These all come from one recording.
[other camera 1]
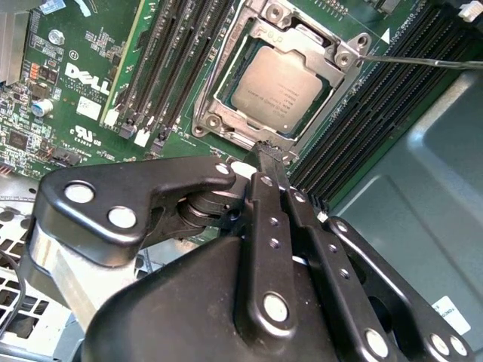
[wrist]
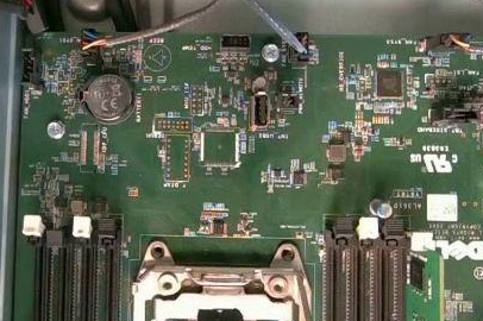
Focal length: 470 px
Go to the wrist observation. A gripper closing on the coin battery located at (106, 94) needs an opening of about 2 centimeters.
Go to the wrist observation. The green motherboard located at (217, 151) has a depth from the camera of 21 centimeters.
